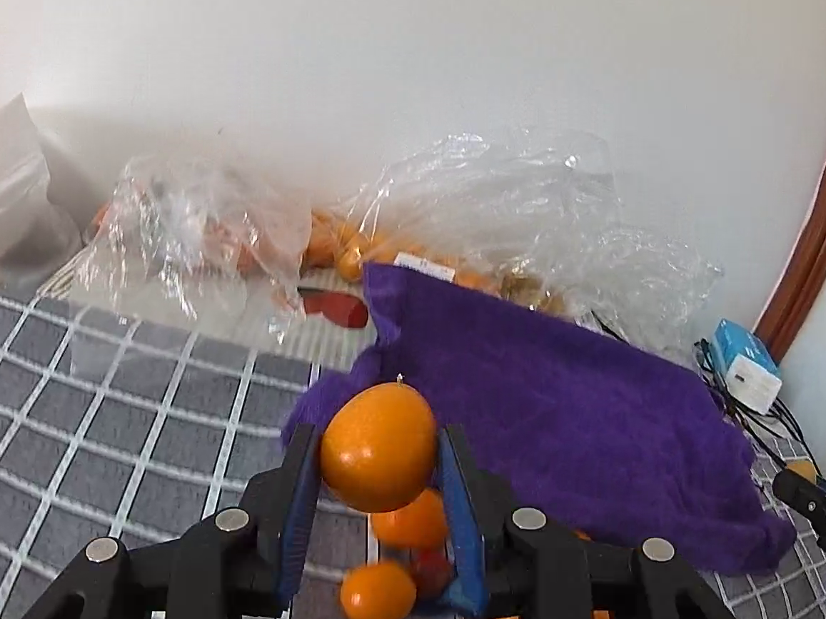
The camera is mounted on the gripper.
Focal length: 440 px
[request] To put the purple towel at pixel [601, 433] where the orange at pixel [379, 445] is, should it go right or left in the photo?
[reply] Left.
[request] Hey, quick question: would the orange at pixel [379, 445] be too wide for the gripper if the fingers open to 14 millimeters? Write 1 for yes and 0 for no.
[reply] 1
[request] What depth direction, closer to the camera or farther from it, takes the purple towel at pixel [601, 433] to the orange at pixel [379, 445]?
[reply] Closer.
